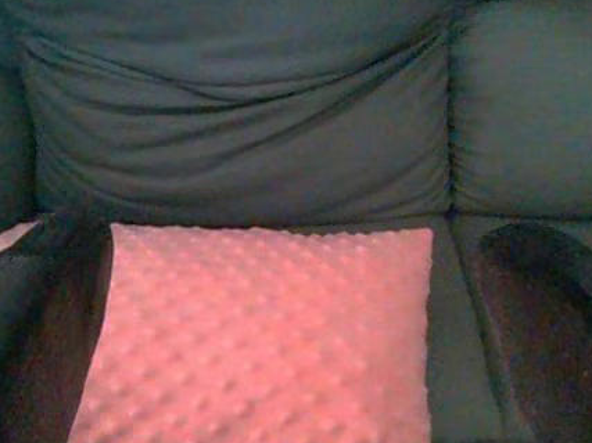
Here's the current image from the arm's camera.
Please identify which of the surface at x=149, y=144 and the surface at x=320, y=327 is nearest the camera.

the surface at x=320, y=327

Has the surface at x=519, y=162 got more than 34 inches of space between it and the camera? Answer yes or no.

no

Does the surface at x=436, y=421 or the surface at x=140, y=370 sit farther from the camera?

the surface at x=436, y=421

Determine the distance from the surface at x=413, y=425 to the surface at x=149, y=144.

about 14.5 inches

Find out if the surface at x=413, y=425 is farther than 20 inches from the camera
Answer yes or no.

no

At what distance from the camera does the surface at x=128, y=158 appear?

about 22.4 inches

